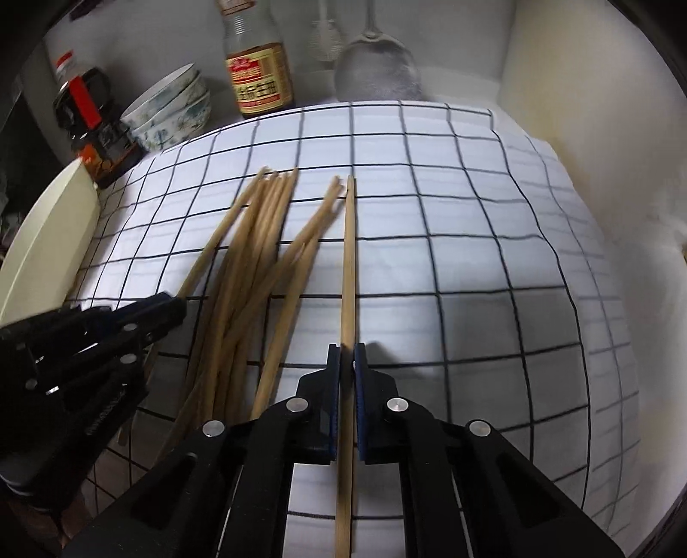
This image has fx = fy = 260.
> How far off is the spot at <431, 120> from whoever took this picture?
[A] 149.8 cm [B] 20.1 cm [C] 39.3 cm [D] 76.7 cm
[B]
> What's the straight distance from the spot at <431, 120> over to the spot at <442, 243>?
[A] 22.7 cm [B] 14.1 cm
[B]
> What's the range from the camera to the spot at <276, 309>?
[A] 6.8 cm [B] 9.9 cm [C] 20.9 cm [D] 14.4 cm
[D]
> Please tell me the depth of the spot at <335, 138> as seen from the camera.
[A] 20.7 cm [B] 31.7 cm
[A]
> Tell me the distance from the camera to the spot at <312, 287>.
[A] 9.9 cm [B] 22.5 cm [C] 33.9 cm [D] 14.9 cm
[D]
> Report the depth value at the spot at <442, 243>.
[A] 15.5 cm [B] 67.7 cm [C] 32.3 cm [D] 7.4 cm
[A]
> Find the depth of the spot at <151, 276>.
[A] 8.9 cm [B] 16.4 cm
[B]
